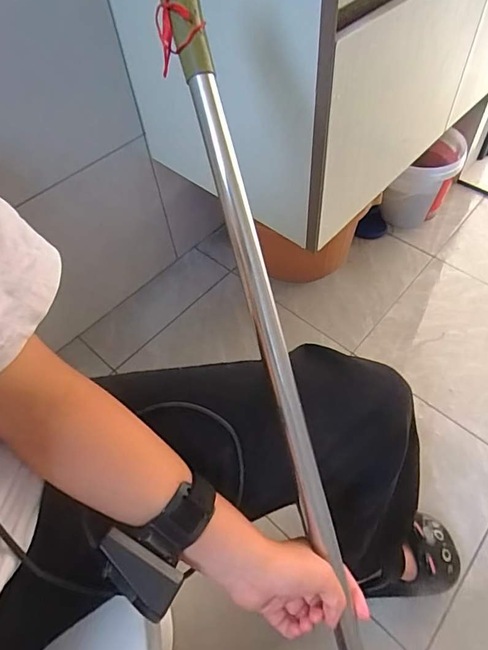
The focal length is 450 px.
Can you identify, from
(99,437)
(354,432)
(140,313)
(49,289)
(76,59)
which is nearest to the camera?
(49,289)

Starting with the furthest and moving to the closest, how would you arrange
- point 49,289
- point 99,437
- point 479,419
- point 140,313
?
point 140,313 → point 479,419 → point 99,437 → point 49,289

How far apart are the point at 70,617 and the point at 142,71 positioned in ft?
2.498

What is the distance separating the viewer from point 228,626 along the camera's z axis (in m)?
0.832

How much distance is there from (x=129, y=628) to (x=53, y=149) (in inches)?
36.49

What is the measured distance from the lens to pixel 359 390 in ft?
1.579

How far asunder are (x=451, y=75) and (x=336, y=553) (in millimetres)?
831

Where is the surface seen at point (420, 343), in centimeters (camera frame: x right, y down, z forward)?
(44.2, 4.1, 111.2)

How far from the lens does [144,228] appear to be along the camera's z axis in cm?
121.0

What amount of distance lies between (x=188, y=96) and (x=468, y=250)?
0.887 m

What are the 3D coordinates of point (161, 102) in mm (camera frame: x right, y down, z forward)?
(-149, -406, 788)

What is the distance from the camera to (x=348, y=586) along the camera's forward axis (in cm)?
46.0

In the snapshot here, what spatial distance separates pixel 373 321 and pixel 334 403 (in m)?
0.713

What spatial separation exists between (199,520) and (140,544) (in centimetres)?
4.8

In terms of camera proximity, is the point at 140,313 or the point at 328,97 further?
the point at 140,313

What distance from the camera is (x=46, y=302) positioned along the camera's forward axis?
305 millimetres

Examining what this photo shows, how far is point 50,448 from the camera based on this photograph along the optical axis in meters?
0.352

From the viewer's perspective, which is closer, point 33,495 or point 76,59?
point 33,495

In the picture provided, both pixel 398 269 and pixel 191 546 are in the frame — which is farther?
pixel 398 269

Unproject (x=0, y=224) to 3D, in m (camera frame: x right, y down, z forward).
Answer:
(-0.142, -0.060, 0.264)

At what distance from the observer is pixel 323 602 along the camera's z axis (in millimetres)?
429

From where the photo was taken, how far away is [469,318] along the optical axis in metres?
1.127

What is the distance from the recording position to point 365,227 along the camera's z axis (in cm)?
125.1
